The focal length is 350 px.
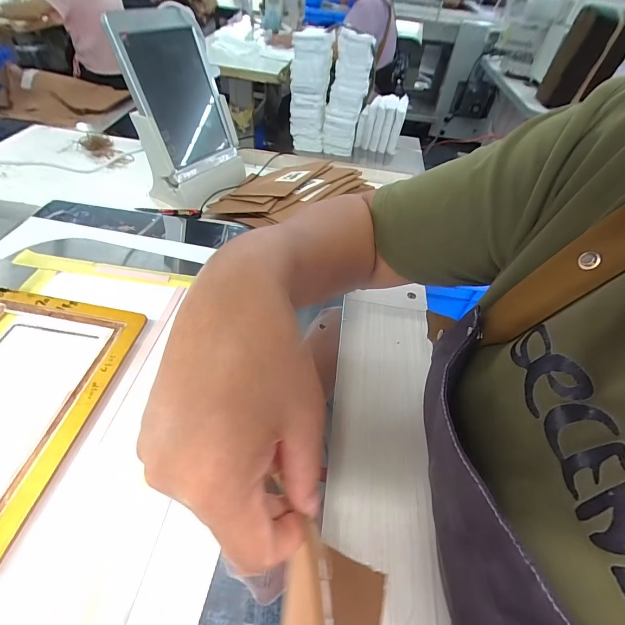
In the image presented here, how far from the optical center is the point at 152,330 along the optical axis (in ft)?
1.22

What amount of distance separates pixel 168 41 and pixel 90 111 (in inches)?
56.01

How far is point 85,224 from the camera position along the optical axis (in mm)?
490

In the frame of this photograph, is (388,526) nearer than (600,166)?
No

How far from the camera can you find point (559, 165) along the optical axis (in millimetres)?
211

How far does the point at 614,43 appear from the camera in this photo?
1395mm

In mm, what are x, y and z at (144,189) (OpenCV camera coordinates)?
(-296, -217, 611)

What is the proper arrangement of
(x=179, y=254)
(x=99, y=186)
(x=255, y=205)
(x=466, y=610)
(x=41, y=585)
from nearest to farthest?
1. (x=466, y=610)
2. (x=41, y=585)
3. (x=179, y=254)
4. (x=255, y=205)
5. (x=99, y=186)

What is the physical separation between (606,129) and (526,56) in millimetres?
2306

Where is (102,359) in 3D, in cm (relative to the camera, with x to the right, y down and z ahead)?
(-19.9, 4.5, 32.9)

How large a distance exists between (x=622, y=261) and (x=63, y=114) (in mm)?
2100

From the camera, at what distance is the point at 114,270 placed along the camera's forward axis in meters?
0.43

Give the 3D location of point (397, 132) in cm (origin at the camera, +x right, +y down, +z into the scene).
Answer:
(38.6, -81.9, 157.9)

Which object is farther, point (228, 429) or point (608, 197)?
point (608, 197)

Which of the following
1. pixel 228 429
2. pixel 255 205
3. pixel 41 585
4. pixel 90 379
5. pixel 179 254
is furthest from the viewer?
pixel 255 205

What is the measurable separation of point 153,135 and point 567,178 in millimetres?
507

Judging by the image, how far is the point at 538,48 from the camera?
178.9 cm

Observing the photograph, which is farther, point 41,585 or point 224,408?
point 41,585

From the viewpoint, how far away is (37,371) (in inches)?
13.34

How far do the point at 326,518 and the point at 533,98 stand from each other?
2.26 m

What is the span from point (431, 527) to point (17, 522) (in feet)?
1.00

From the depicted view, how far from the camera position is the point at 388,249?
0.31 metres

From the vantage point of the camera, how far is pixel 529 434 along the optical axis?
0.20m
